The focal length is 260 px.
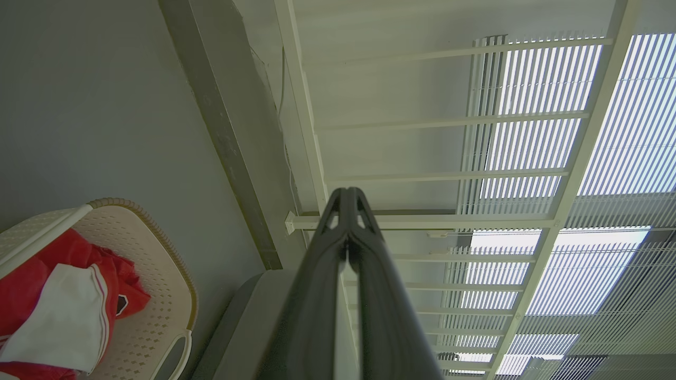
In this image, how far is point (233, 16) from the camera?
723 mm

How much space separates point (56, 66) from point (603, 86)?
116.8 centimetres

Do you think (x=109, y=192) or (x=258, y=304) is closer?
(x=109, y=192)

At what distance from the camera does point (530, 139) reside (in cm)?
83.3

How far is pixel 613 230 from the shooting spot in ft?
3.40

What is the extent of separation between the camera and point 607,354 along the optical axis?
1.45m

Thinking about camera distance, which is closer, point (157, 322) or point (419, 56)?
point (157, 322)

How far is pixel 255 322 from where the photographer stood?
63.0cm

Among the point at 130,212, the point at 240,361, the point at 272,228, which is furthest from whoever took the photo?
the point at 272,228

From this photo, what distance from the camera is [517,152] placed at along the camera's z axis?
860mm

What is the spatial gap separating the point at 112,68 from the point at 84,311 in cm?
40.8

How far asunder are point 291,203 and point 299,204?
3.11 inches

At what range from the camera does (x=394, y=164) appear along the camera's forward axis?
111.3 cm

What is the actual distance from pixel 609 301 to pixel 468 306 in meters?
0.73

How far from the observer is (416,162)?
1092 mm

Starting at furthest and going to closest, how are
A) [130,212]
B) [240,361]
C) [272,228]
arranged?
[272,228] → [240,361] → [130,212]

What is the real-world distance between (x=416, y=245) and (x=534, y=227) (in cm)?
47.9

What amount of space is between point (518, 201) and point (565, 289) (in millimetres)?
662

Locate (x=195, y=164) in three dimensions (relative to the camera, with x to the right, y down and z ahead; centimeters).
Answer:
(-36.2, -4.3, 65.8)

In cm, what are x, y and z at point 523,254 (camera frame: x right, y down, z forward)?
(78.2, 30.7, 106.5)

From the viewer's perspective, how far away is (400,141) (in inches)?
41.48

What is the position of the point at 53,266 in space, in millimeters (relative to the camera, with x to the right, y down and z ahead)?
(-369, 110, 314)

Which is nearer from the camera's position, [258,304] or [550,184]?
[258,304]
